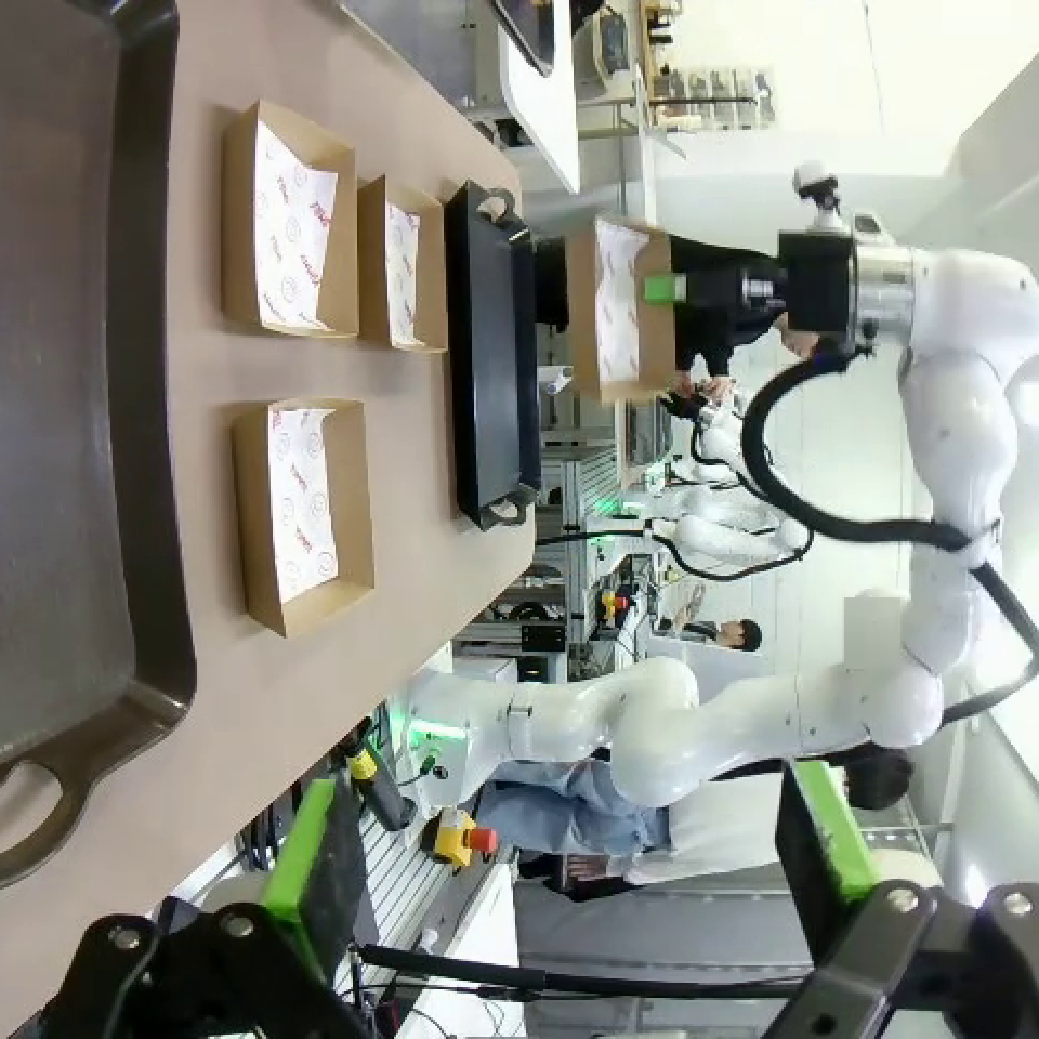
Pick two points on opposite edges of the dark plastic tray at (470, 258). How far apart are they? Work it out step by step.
Real span: about 41.4 cm
Edge pixels: (487, 190), (498, 521)
Apparent span = sqrt((498 - 487)^2 + (521 - 190)^2) = 331 px
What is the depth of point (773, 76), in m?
3.954
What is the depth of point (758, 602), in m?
4.278
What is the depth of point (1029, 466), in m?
3.320
